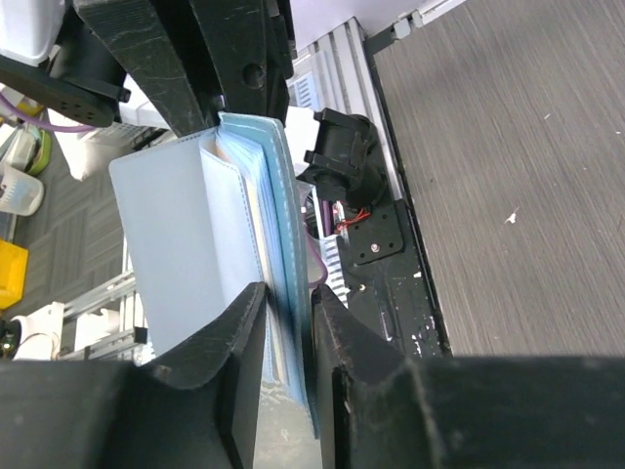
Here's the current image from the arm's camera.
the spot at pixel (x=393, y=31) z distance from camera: 66.0 centimetres
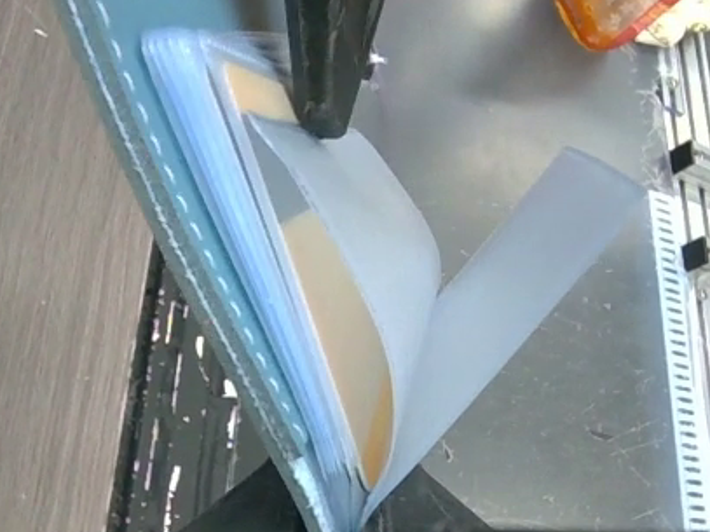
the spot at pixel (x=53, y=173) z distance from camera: 48.8 centimetres
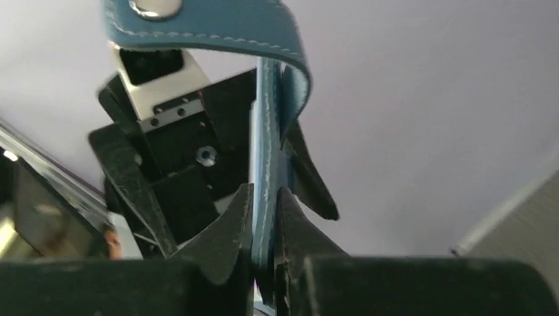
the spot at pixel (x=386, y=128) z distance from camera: 70.9 centimetres
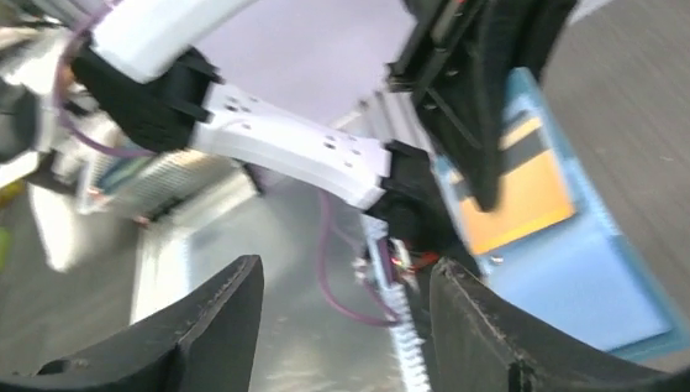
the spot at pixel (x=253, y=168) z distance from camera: 94.5 centimetres
